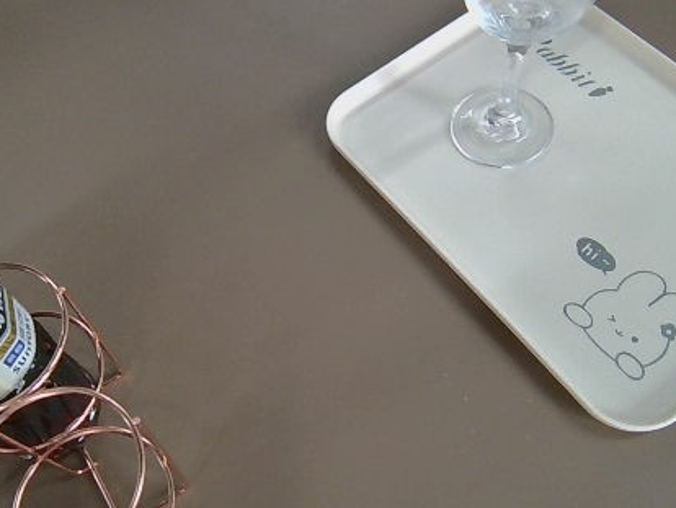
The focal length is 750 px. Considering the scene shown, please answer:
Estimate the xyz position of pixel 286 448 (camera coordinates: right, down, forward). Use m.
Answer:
(-0.031, 0.116, 0.445)

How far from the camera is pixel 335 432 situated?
448 millimetres

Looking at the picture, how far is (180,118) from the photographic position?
0.573 metres

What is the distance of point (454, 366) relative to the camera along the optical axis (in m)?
0.463

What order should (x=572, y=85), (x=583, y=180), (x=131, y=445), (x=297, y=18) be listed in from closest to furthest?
(x=131, y=445), (x=583, y=180), (x=572, y=85), (x=297, y=18)

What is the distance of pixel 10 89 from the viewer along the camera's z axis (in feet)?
1.970

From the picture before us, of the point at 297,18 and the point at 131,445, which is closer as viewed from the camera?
the point at 131,445

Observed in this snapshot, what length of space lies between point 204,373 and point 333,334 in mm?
86

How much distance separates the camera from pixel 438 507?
0.424 m

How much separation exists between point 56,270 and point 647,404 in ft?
1.269

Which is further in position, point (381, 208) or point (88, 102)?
point (88, 102)

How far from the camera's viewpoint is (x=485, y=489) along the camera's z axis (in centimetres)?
42.7

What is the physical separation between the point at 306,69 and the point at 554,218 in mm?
219

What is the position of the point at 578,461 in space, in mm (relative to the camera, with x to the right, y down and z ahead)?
(135, 117, 432)

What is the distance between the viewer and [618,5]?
595 millimetres

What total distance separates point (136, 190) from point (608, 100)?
1.119 ft

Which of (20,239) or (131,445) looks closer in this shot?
(131,445)

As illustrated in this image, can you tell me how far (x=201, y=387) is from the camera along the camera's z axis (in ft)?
1.530

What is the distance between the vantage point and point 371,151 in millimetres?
543

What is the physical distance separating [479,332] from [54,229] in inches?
11.96

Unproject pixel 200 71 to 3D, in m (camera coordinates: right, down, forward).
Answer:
(-0.109, -0.144, 0.595)

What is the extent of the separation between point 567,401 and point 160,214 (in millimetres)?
295

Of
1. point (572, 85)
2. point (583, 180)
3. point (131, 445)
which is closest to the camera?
point (131, 445)
